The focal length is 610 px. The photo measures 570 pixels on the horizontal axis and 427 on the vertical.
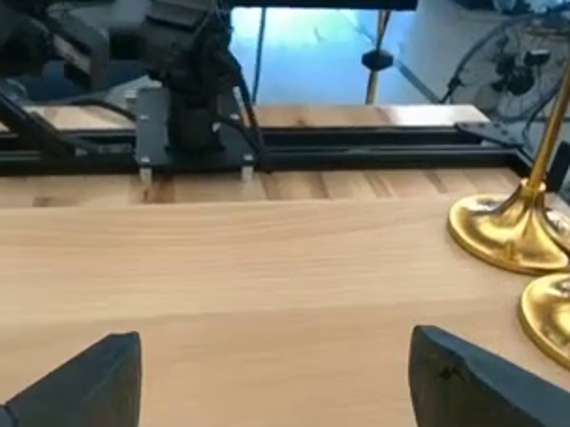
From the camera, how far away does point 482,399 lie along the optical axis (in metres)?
0.08

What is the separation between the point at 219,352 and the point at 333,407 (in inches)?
1.96

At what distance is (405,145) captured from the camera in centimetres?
74.0

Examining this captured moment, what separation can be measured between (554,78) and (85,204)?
2.71 m

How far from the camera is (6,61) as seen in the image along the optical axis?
1.298 feet

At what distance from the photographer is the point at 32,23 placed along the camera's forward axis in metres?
0.39

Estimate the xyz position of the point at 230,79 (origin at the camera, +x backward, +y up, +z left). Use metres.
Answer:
(-0.629, 0.135, 0.057)

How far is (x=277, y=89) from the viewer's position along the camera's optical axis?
9.331 feet

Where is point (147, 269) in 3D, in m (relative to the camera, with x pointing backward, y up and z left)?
(-0.278, -0.026, 0.064)

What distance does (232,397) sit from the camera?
21.9 centimetres

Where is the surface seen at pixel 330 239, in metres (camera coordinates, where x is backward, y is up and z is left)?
(-0.313, -0.014, -0.022)

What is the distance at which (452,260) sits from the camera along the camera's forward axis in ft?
1.01

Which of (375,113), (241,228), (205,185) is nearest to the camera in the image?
(241,228)

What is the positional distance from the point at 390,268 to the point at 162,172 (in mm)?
388

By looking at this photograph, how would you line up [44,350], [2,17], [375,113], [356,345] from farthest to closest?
1. [375,113]
2. [2,17]
3. [356,345]
4. [44,350]

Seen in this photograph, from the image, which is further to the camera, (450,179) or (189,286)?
(450,179)

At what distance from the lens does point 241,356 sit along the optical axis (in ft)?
0.78

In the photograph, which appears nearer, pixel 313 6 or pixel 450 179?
pixel 450 179

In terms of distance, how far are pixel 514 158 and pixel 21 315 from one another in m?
0.62

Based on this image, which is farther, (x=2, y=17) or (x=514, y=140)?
(x=514, y=140)

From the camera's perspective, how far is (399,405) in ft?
0.74

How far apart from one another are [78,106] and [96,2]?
27.9 cm

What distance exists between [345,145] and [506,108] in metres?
2.38
